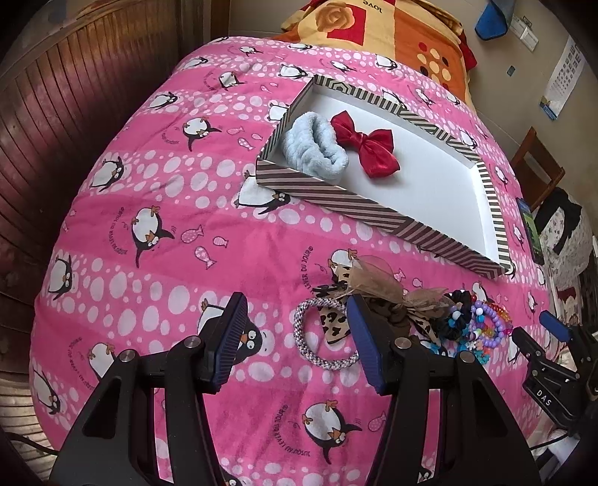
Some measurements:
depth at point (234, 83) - 29.2cm
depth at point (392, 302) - 16.5cm
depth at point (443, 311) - 17.5cm
